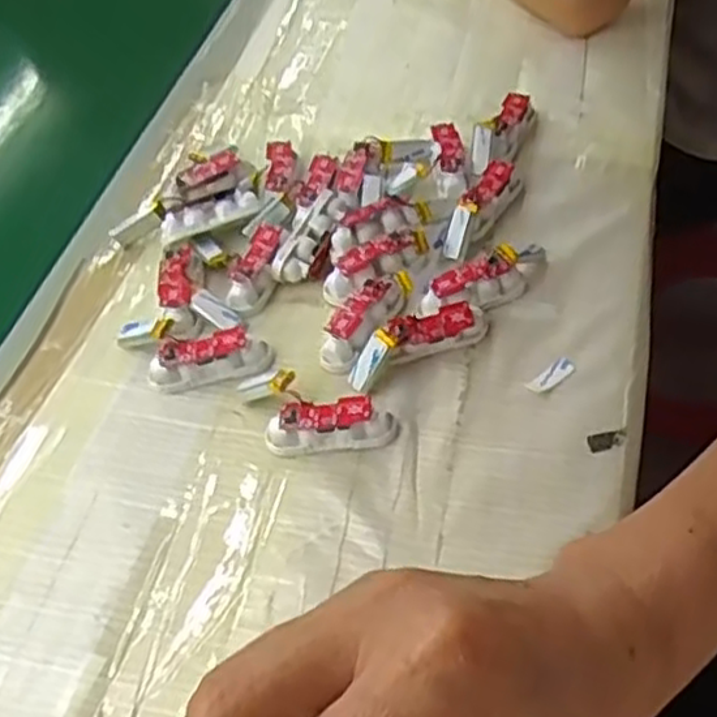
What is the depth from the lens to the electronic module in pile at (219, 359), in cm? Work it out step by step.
Edge pixels: (148, 374), (273, 351)
Physical size across the view ≈ 6.6 cm
Size in pixels = √((273 - 148)² + (374 - 351)²) = 127 px
Focal length ≈ 860 px
Depth = focal length × physical size / size in pixels = 860 × 6.6 / 127 = 44.7 cm
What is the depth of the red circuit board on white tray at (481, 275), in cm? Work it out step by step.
Edge pixels: (417, 311), (546, 255)
Physical size across the view ≈ 7.7 cm
Size in pixels = √((546 - 417)² + (311 - 255)²) = 141 px
Depth = focal length × physical size / size in pixels = 860 × 7.7 / 141 = 47.0 cm
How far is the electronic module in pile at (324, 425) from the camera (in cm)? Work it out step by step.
Edge pixels: (265, 433), (398, 421)
Physical size across the view ≈ 6.5 cm
Size in pixels = √((398 - 265)² + (433 - 421)²) = 134 px
Depth = focal length × physical size / size in pixels = 860 × 6.5 / 134 = 41.7 cm
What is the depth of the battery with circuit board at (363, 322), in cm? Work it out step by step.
Edge pixels: (404, 272), (321, 365)
Physical size across the view ≈ 6.6 cm
Size in pixels = √((404 - 321)² + (365 - 272)²) = 125 px
Depth = focal length × physical size / size in pixels = 860 × 6.6 / 125 = 45.4 cm
